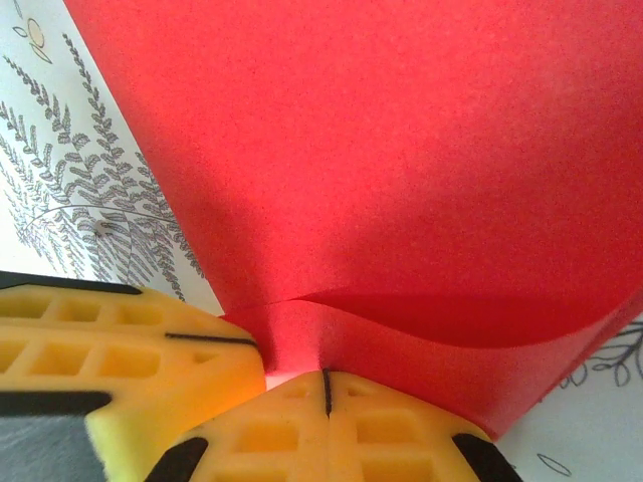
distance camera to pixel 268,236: 0.083 m
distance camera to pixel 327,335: 0.085 m
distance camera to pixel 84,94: 0.105 m
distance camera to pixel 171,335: 0.087 m
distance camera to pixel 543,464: 0.067 m
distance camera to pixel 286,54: 0.063 m
